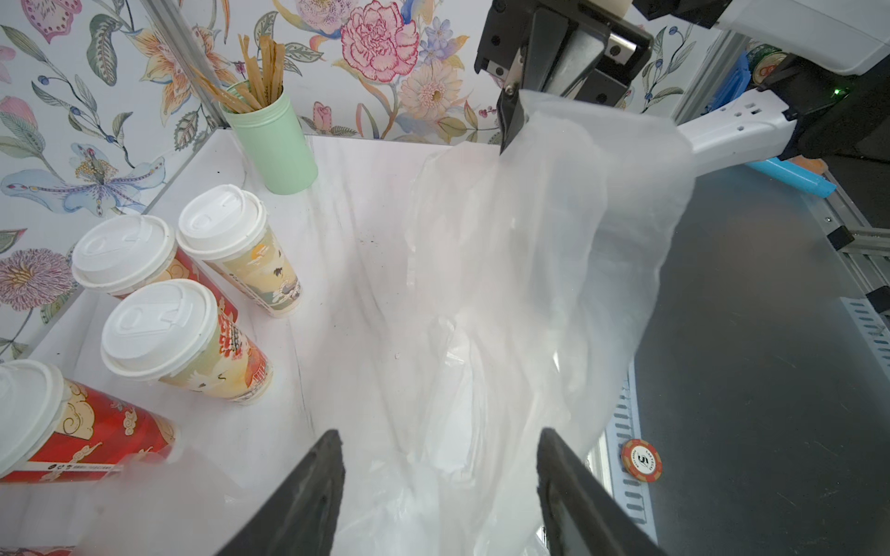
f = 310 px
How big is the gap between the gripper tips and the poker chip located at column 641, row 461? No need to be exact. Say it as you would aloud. Three hundred eighty-two millimetres
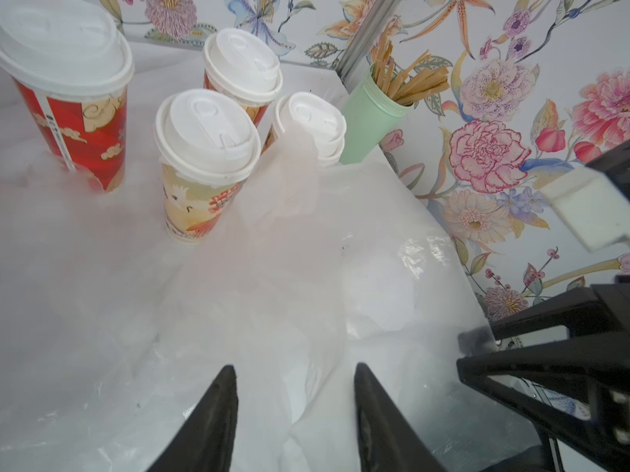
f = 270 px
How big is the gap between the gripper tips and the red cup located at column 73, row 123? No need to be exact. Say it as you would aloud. Two hundred sixty-five millimetres
